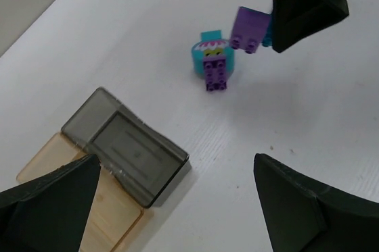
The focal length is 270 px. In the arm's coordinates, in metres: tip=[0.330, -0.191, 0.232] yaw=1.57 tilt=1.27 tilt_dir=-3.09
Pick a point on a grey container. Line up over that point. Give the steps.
Grey container: at (129, 148)
Where the gripper would land: (208, 202)
Offset right in the picture: about -0.112 m
Offset up in the picture: about 0.079 m
Picture right, in the arm's axes = (cos(yaw), sin(yaw)) = (cos(1.57), sin(1.57)) = (0.001, 1.000)
Picture up, in the arm's axes = (-sin(yaw), cos(yaw)) = (-1.000, 0.001)
Move = offset right * picture right + offset up * picture up = -0.112 * (0.001, 1.000) + 0.079 * (-1.000, 0.001) = (-0.079, -0.112) m
Target = tip + move = (0.330, -0.191) + (-0.079, -0.112) = (0.251, -0.303) m
Distance to move = sqrt((-0.079)^2 + (-0.112)^2) = 0.137 m
Lined up before the move (within 0.02 m)? 0.137 >= 0.02, so no
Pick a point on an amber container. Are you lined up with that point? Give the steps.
Amber container: at (109, 215)
Where the gripper would land: (208, 202)
Offset right in the picture: about -0.136 m
Offset up in the picture: about -0.015 m
Picture right, in the arm's axes = (cos(yaw), sin(yaw)) = (cos(1.57), sin(1.57)) = (0.001, 1.000)
Picture up, in the arm's axes = (-sin(yaw), cos(yaw)) = (-1.000, 0.001)
Move = offset right * picture right + offset up * picture up = -0.136 * (0.001, 1.000) + (-0.015) * (-1.000, 0.001) = (0.015, -0.136) m
Target = tip + move = (0.330, -0.191) + (0.015, -0.136) = (0.345, -0.327) m
Distance to move = sqrt(0.015^2 + (-0.136)^2) = 0.137 m
Lined up (within 0.02 m)? 0.137 >= 0.02, so no
